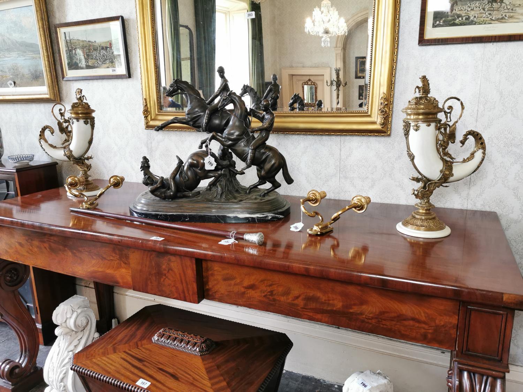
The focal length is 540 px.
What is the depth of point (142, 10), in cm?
271.1
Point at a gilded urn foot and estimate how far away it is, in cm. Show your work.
Location: (423, 223)
Edges: (398, 223), (449, 228)
Apparent size = √((449 - 398)² + (228 - 223)²) = 51 px
Real size ≈ 19.1 cm
Depth = focal length · real size / apparent size = 540 · 19.1 / 51 = 202.2 cm
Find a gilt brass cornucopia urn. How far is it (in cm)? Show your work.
Location: (433, 158)
Edges: (425, 77), (429, 237)
Apparent size = √((429 - 425)² + (237 - 77)²) = 160 px
Real size ≈ 57.8 cm
Depth = focal length · real size / apparent size = 540 · 57.8 / 160 = 195.1 cm
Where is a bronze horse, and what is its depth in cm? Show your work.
Location: (241, 146)
Edges: (228, 95), (280, 185)
Apparent size = √((280 - 228)² + (185 - 95)²) = 104 px
Real size ≈ 41.9 cm
Depth = focal length · real size / apparent size = 540 · 41.9 / 104 = 217.6 cm
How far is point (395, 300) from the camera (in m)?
1.70
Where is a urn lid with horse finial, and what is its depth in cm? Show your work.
Location: (422, 105)
Edges: (420, 122), (426, 77)
Apparent size = √((426 - 420)² + (122 - 77)²) = 45 px
Real size ≈ 15.8 cm
Depth = focal length · real size / apparent size = 540 · 15.8 / 45 = 189.6 cm
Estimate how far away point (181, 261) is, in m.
1.96
